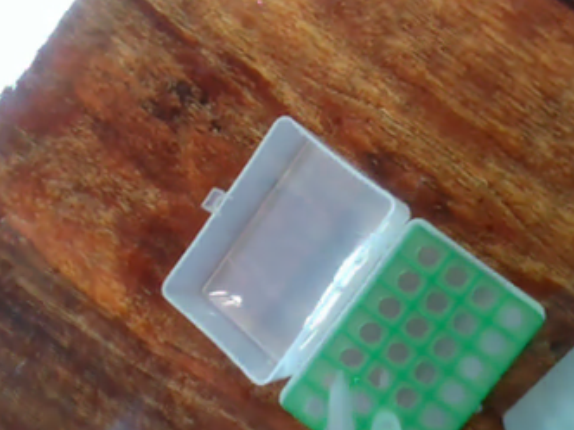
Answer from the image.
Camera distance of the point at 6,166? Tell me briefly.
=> Estimated at 0.556 m.
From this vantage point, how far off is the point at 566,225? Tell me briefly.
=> About 0.510 m from the camera.
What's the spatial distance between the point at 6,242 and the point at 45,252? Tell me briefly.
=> Straight line: 0.028 m.
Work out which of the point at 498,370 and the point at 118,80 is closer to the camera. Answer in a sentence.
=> It looks like the point at 498,370 is nearer.
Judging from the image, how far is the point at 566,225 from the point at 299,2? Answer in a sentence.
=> I get 0.231 m.
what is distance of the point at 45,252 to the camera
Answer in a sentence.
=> It's about 0.555 m away.
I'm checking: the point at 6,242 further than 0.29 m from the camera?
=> Yes.
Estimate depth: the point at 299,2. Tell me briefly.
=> 0.525 m, roughly.
